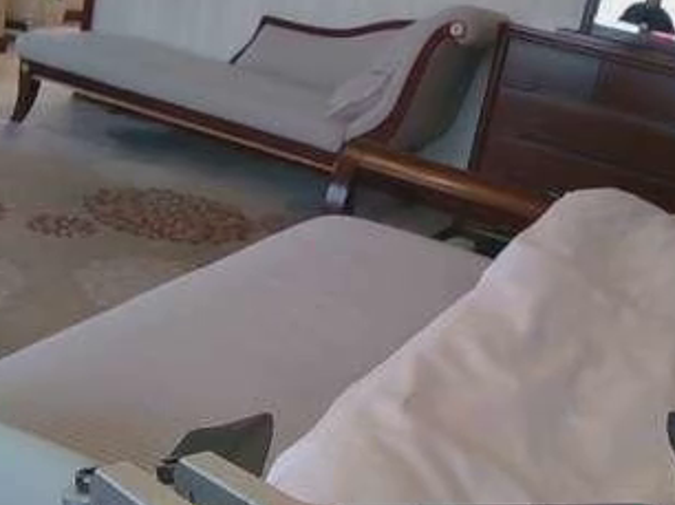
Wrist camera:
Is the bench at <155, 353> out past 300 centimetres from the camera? no
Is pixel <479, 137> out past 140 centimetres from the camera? yes
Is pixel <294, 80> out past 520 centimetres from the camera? no
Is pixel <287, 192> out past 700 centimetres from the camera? no
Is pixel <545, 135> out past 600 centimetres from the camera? no
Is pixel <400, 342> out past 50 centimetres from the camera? yes
